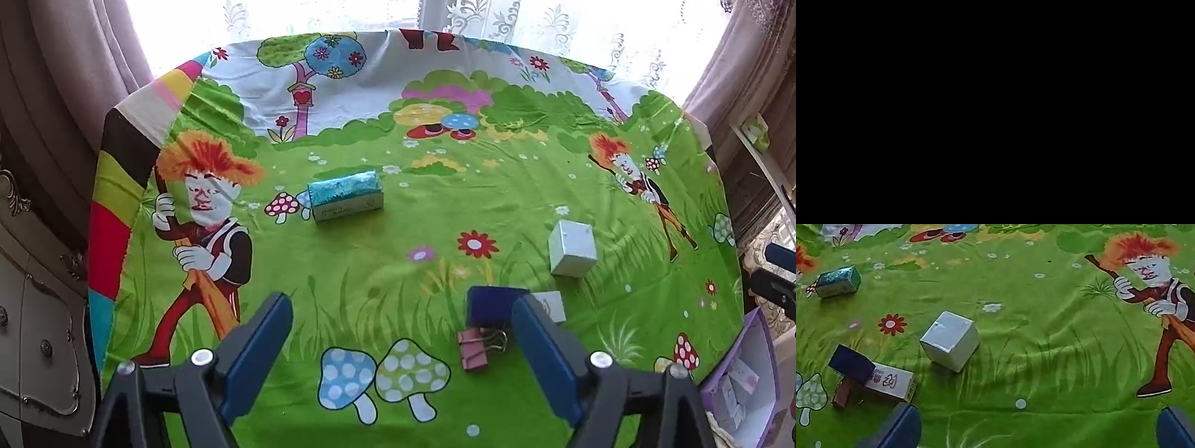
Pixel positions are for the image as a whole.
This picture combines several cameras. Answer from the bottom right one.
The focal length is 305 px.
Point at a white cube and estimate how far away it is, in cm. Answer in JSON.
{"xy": [948, 347], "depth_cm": 27.9}
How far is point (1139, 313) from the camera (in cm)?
34.4
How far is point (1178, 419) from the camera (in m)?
0.095
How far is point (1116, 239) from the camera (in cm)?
43.1
